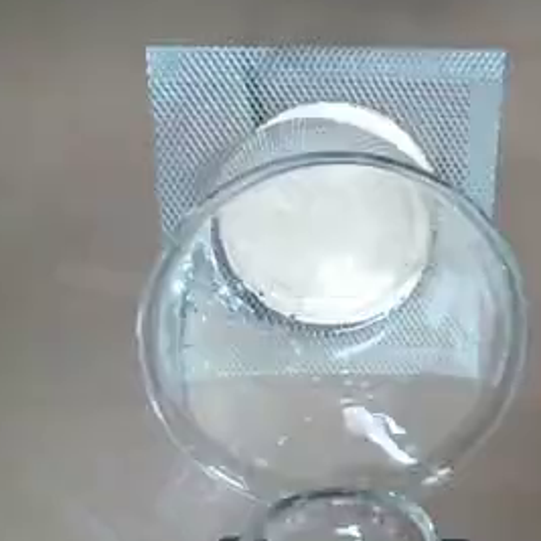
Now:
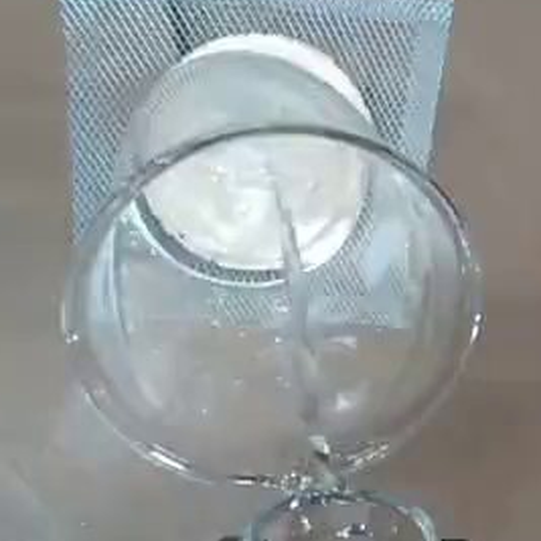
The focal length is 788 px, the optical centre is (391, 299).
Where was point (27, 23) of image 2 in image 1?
[127, 118]
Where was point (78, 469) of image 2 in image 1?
[177, 537]
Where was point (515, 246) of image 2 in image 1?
out of view
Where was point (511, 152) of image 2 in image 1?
out of view
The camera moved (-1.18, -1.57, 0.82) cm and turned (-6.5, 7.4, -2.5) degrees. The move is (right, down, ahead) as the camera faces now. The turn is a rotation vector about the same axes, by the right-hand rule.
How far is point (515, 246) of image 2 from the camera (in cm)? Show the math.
Match in image 1: out of view, so can't triangulate
Estimated depth ~ 46.8 cm
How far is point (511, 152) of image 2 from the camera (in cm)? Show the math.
Match in image 1: out of view, so can't triangulate
Estimated depth ~ 44.1 cm
